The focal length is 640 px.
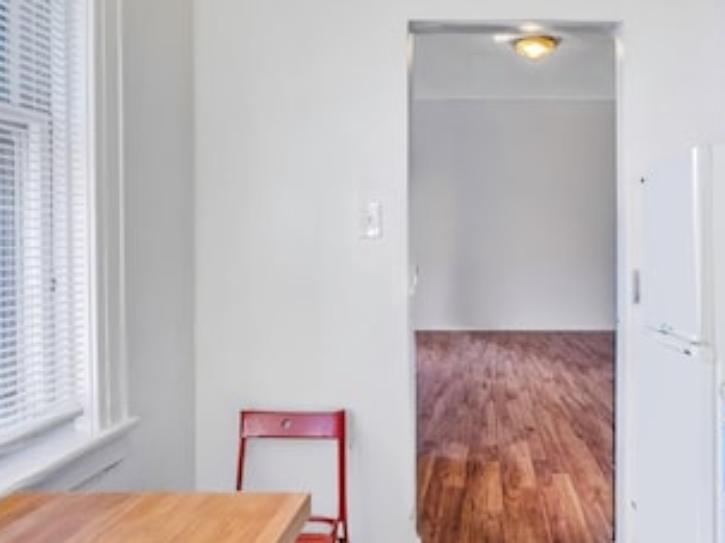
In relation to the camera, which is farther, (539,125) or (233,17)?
(539,125)

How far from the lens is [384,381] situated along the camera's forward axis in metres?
2.41

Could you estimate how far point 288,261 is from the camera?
8.09 ft

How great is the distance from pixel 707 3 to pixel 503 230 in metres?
5.22

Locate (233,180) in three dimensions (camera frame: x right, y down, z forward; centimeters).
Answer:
(-44, -34, 248)

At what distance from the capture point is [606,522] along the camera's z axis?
9.45 ft

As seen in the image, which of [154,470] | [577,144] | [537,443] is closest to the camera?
[154,470]

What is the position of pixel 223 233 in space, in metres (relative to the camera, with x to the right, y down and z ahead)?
(-0.48, -0.15, 2.50)

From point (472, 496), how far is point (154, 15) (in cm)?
258

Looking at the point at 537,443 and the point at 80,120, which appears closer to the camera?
the point at 80,120

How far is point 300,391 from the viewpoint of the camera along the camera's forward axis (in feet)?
8.15

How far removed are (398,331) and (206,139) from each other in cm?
99

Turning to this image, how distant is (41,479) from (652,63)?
7.27 feet

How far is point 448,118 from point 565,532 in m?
5.35

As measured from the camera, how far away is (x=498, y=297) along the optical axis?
7409mm

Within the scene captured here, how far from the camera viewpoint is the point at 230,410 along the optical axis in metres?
2.52

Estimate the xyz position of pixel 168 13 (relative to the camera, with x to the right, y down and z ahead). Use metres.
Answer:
(-0.62, -0.87, 2.28)

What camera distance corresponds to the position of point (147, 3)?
2144 mm

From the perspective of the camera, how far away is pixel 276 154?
245cm

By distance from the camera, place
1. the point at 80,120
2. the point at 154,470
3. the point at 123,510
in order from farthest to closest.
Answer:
1. the point at 154,470
2. the point at 80,120
3. the point at 123,510

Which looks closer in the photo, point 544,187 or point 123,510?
point 123,510

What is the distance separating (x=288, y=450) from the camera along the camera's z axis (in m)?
2.50

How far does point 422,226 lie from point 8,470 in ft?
19.6
